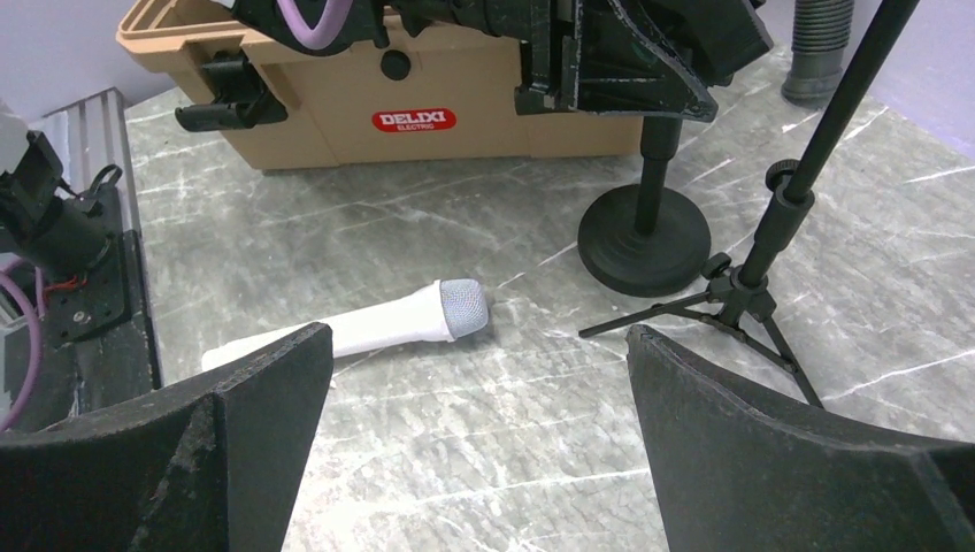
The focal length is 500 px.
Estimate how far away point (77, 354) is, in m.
0.45
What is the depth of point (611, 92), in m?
0.29
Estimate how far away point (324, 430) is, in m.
0.39
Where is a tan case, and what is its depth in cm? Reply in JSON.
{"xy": [334, 91], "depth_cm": 42.8}
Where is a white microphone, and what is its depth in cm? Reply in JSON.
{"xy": [442, 313], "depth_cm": 37.3}
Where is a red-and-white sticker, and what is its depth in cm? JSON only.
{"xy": [421, 120], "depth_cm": 45.6}
